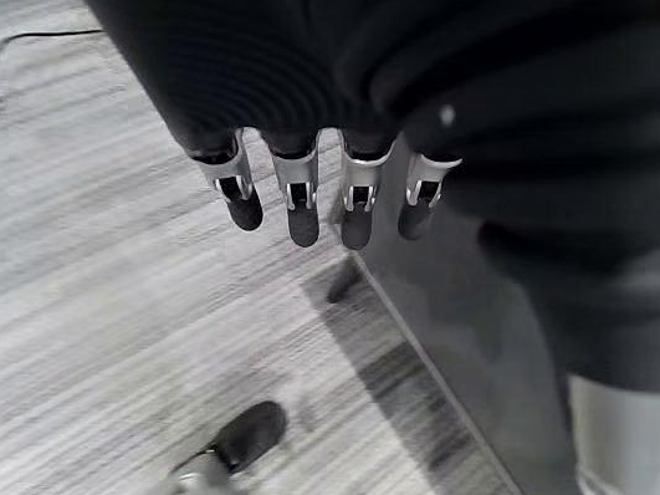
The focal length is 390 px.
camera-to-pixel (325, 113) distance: 82 mm
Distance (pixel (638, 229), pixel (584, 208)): 9 mm
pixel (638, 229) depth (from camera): 61 mm
